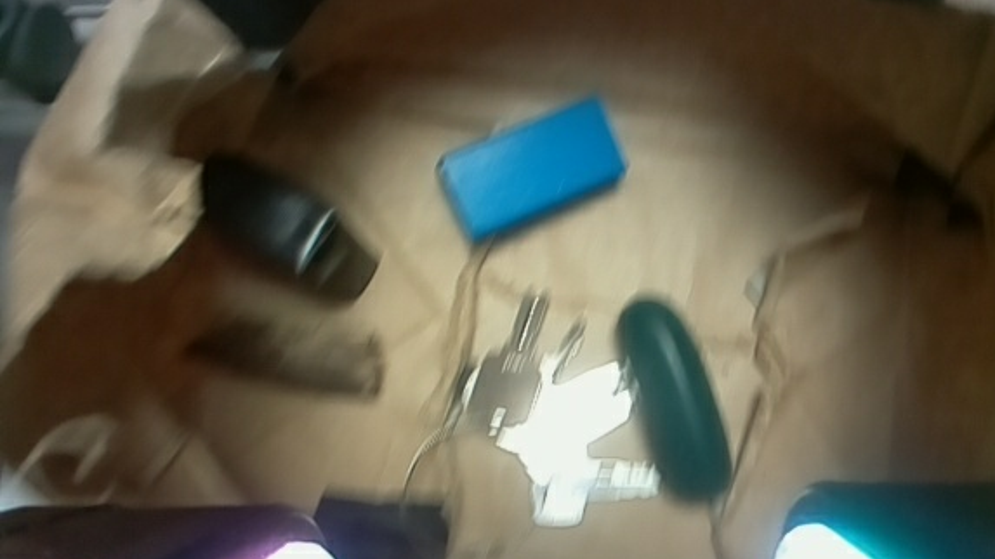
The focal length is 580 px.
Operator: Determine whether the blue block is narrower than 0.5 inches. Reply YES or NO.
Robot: NO
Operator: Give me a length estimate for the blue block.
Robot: ~2.4 inches
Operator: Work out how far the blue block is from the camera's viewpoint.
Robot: ~7.7 inches
